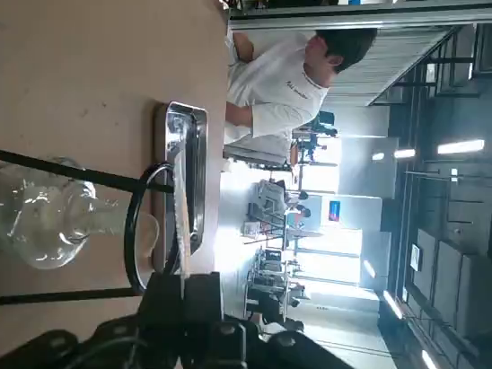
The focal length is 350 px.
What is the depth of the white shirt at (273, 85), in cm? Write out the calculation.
Real size: about 39.3 cm
Opposite edges: (270, 46), (277, 133)
Apparent size = sqrt((277 - 270)^2 + (133 - 46)^2) = 87 px
Distance from the camera = focal length * real size / apparent size = 350 * 39.3 / 87 = 158.1 cm
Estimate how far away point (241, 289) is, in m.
5.973
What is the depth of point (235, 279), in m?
5.457
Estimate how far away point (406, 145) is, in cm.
546.0
